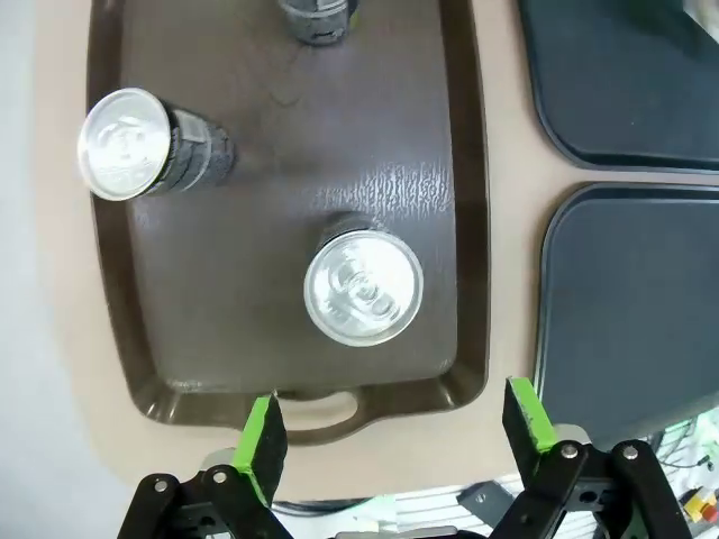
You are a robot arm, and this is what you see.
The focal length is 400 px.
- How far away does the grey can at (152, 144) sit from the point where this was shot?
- 15.6 cm
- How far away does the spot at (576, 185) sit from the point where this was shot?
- 29.5 cm
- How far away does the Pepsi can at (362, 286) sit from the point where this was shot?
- 17.7 cm
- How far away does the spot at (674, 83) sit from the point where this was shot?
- 27.1 cm
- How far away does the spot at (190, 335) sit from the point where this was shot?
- 30.2 cm
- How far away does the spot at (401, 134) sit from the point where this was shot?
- 27.2 cm
